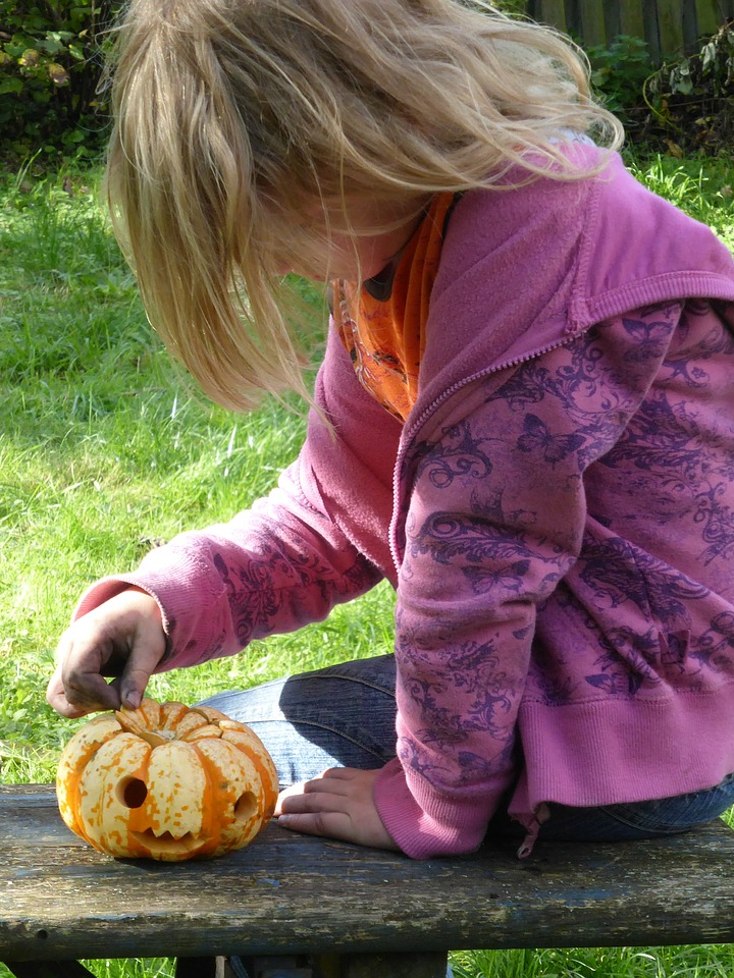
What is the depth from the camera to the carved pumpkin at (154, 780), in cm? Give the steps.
Edge pixels: (56, 779), (278, 779)
Real size across the view ≈ 27.4 cm
Apparent size = 278 − 56 = 222 px
Focal length ≈ 1330 px
Depth = focal length × real size ÷ apparent size = 1330 × 27.4 ÷ 222 = 164.2 cm
